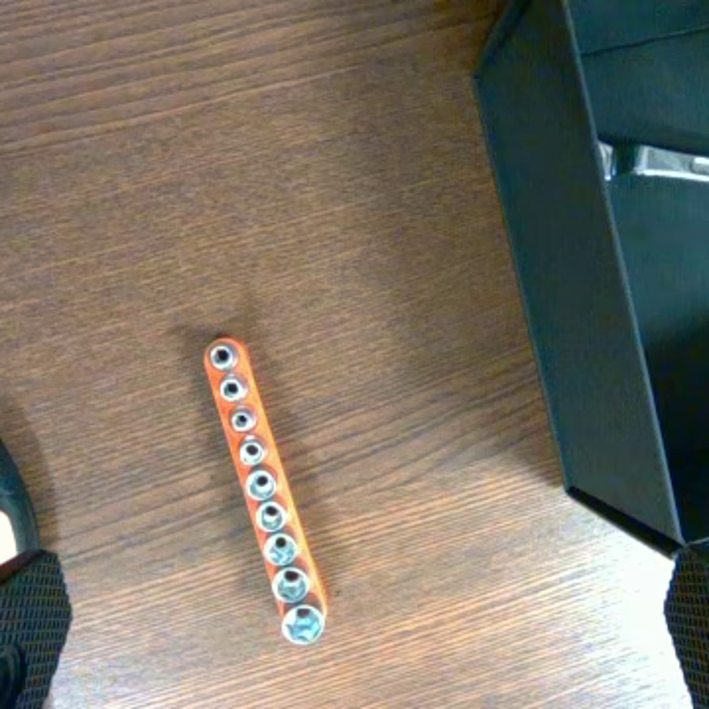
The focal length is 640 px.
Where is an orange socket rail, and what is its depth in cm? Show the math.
Position in the image: (298, 589)
Edges: (222, 338), (312, 642)
Size in the image = sqrt((312 - 222)^2 + (642 - 338)^2) = 317 px
Actual size ≈ 12.0 cm
Depth = focal length * actual size / size in the image = 640 * 12.0 / 317 = 24.2 cm
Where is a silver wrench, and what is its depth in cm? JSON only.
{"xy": [643, 160], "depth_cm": 25.8}
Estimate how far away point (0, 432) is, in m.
0.25
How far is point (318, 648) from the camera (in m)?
0.26
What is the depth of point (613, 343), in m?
0.20
